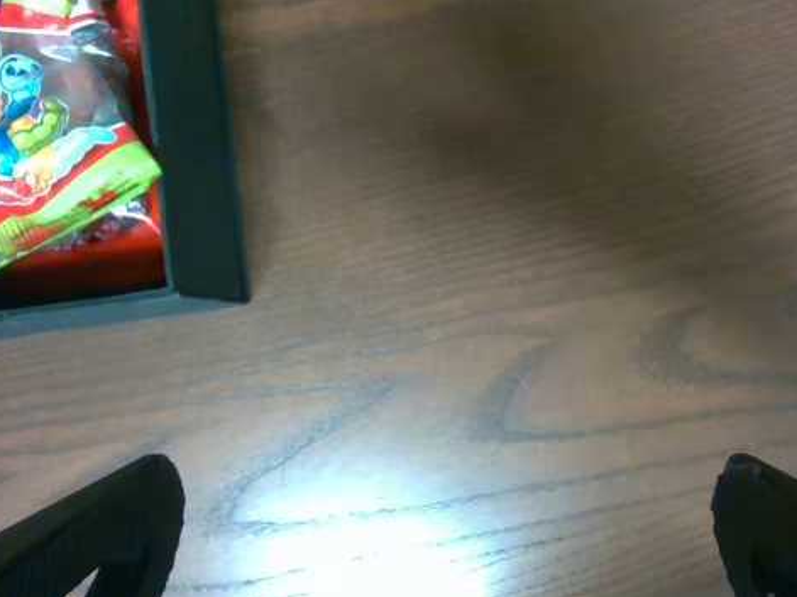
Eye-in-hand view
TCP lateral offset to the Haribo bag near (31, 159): Left 0.142 m.
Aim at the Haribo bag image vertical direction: Up.
